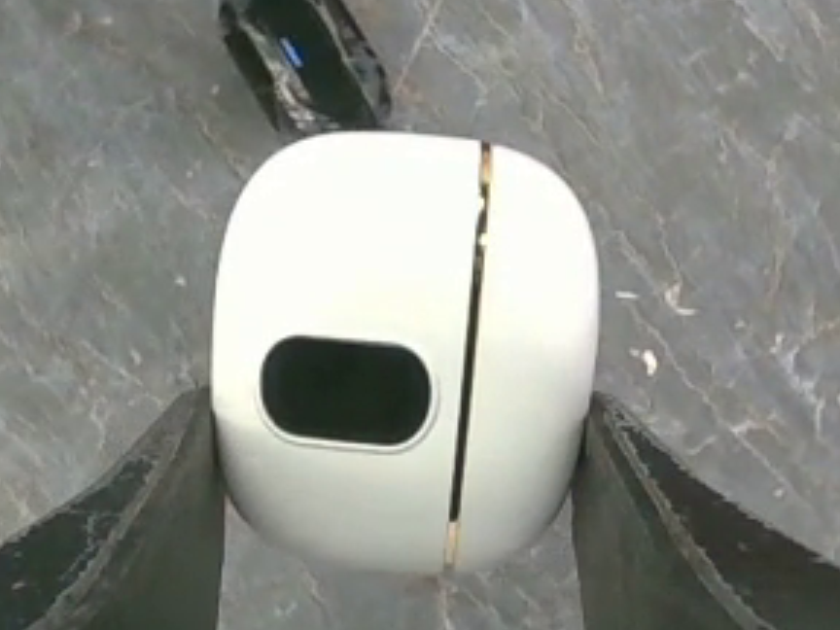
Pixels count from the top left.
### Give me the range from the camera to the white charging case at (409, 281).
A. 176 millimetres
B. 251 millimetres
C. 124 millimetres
C. 124 millimetres

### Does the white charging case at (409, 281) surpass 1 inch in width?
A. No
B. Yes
B. Yes

